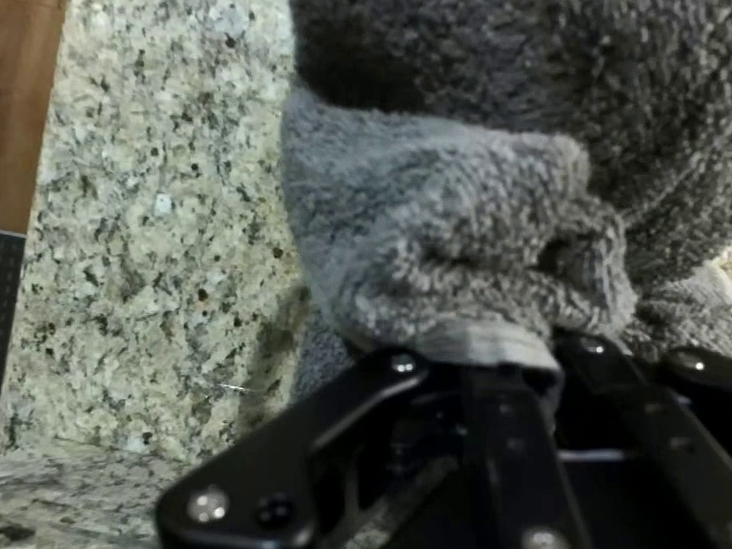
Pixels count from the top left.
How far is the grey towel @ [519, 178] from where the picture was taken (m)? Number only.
0.137
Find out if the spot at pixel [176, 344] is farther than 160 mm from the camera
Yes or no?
yes
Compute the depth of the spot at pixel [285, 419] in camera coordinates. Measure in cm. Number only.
10.6
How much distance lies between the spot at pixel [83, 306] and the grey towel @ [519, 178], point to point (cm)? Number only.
23.5
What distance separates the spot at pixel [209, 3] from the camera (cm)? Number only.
28.3
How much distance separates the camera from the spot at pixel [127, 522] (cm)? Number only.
22.9
